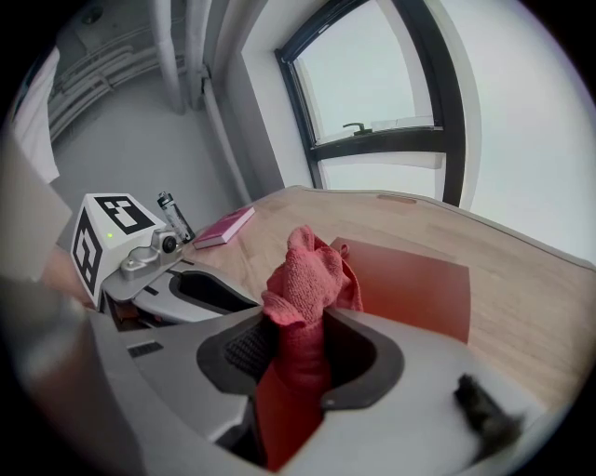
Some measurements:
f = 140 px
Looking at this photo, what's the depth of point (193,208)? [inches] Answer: Estimated at 60 inches.
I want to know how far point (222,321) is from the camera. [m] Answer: The depth is 0.06 meters.
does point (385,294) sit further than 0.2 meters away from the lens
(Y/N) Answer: N
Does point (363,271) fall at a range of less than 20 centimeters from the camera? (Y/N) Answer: Y
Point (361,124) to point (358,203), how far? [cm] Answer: That's roughly 61 centimeters.
